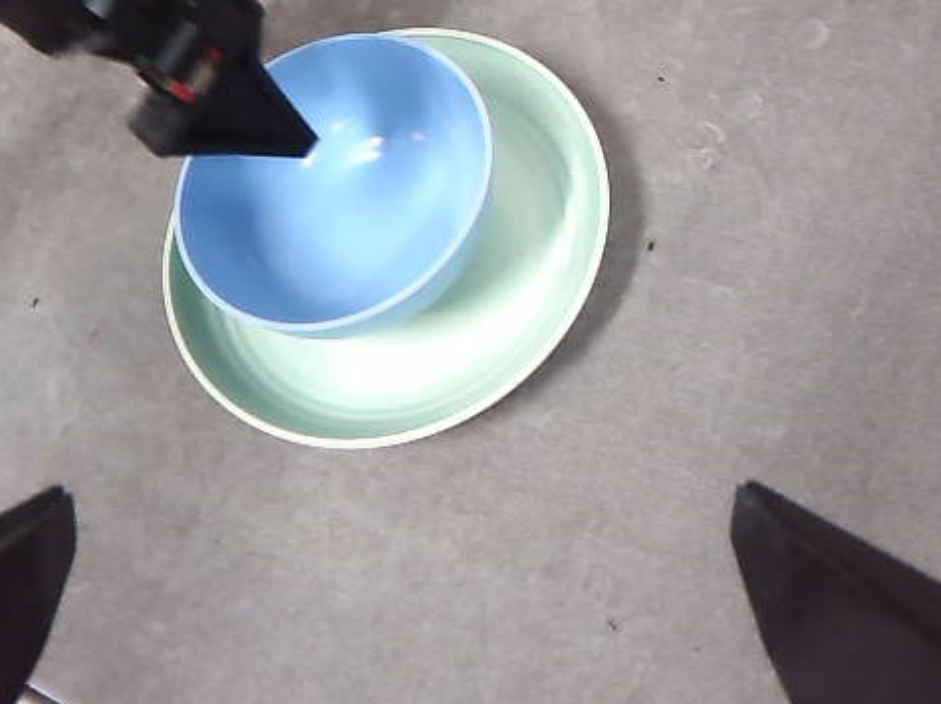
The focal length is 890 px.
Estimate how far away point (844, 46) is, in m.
0.377
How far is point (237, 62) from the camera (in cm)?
31.8
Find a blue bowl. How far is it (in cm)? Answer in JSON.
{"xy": [336, 242], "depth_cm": 40.7}
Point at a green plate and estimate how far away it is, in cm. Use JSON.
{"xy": [394, 385], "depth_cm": 37.2}
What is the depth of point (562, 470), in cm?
34.3
